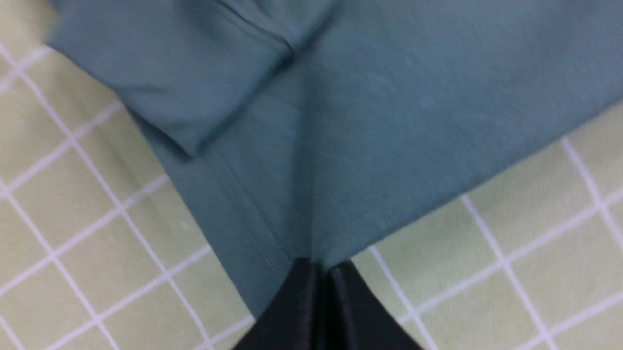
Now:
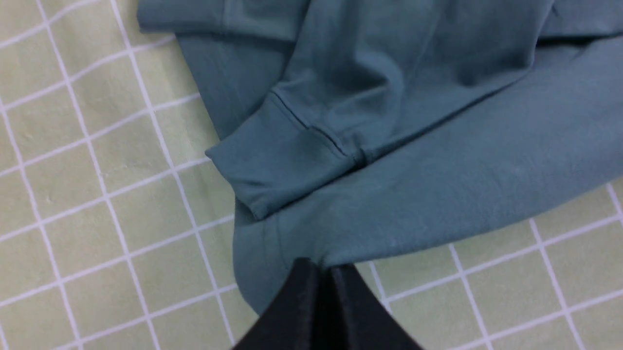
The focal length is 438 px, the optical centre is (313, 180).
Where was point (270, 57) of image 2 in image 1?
out of view
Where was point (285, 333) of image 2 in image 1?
on the gripper
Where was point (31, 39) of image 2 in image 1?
out of view
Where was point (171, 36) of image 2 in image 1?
out of view
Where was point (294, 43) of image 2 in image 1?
out of view
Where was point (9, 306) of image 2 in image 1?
out of view
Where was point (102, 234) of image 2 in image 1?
out of view
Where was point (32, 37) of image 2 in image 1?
out of view
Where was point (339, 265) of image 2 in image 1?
on the gripper
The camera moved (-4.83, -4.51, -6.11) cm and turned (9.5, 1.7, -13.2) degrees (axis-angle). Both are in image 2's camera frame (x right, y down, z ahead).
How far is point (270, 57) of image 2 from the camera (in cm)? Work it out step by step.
Same point in image 1: out of view, so can't triangulate
Depth by eye: about 27.2 cm
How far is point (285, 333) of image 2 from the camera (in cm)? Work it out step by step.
Same point in image 1: it moves with the camera, so can't triangulate
Depth by eye: about 7.8 cm
